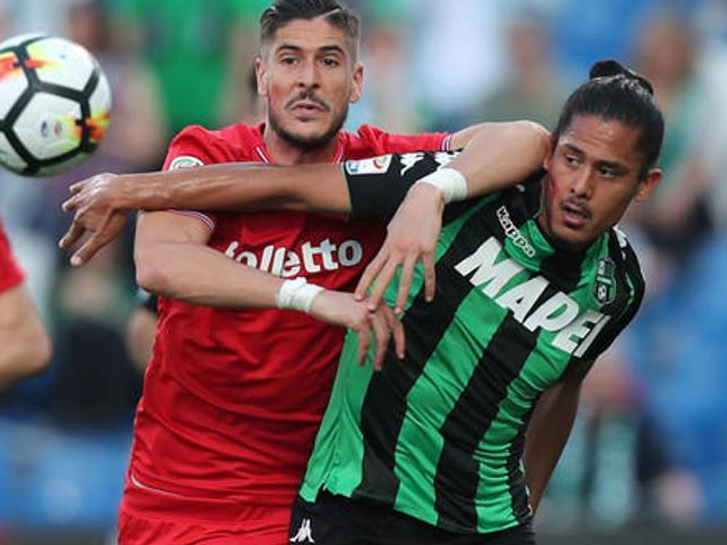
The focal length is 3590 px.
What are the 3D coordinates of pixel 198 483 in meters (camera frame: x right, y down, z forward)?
(-0.51, 0.65, 10.96)

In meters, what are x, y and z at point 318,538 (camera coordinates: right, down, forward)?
(-0.13, 0.77, 10.38)

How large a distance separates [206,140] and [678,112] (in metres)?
11.4

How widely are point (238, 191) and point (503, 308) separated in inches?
32.9

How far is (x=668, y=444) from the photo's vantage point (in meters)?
20.7

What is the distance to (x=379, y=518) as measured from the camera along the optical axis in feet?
33.8

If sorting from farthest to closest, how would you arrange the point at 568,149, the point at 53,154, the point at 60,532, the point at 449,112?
1. the point at 449,112
2. the point at 60,532
3. the point at 53,154
4. the point at 568,149

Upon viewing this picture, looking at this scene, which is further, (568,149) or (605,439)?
(605,439)

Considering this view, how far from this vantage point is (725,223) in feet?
71.8

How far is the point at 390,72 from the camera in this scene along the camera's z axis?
22031 millimetres

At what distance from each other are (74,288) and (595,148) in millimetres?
11541

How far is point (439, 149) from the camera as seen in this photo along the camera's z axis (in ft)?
36.4

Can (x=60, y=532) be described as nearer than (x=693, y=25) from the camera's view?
Yes

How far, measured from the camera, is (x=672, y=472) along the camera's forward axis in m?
20.4

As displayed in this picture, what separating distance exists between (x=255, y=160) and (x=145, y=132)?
11.0m

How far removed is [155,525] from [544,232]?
1671 mm

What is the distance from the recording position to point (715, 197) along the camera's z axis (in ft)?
72.1

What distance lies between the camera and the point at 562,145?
10.2 metres

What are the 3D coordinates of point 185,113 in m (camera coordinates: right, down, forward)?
(-1.11, -0.99, 22.31)

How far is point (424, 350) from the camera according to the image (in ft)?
34.0

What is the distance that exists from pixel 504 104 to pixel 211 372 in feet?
36.9

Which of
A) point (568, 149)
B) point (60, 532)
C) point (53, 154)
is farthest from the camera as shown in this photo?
point (60, 532)
